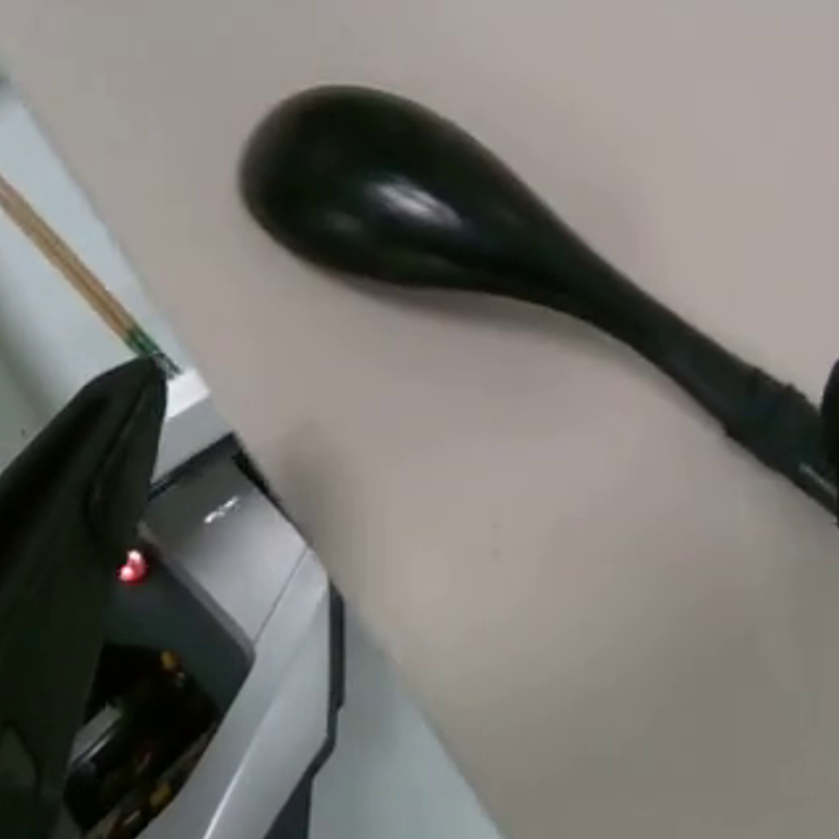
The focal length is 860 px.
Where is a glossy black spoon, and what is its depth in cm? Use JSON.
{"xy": [381, 193], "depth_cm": 15.6}
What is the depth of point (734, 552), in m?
0.17
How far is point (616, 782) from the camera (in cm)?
16.6
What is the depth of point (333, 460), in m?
0.17
